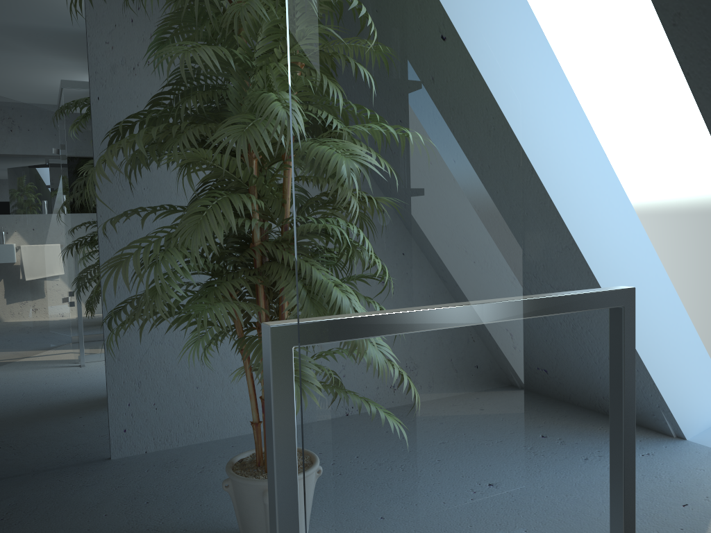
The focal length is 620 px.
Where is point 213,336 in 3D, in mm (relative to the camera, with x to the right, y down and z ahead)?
(-450, 223, 1952)

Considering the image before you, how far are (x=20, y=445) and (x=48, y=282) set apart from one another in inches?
26.5

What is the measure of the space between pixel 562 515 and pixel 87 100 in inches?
96.9

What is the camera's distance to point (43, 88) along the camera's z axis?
2493mm

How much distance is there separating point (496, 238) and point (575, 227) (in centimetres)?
13

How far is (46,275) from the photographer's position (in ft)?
8.29

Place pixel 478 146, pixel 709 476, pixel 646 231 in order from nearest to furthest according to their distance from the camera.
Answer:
pixel 478 146 < pixel 646 231 < pixel 709 476

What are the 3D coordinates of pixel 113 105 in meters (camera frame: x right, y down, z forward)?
(-1.02, -0.68, 2.60)

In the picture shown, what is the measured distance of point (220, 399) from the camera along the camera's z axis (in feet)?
9.41

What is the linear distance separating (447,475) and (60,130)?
2374 mm

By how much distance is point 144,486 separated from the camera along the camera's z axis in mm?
2372

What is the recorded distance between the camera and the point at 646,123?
0.85 meters

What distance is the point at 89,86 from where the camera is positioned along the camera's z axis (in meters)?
2.57

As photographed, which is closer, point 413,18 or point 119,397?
point 413,18

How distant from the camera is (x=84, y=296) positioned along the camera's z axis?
2598mm

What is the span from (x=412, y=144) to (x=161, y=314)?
98 cm

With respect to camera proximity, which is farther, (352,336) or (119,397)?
(119,397)

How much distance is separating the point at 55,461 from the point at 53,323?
0.58 m

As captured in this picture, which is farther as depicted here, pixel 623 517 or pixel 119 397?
pixel 119 397

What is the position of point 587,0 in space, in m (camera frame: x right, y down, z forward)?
(0.30, -0.34, 0.79)

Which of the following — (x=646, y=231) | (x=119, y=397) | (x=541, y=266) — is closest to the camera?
(x=541, y=266)

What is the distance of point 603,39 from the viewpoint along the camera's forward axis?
2.66 ft

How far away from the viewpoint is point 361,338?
2.17 feet
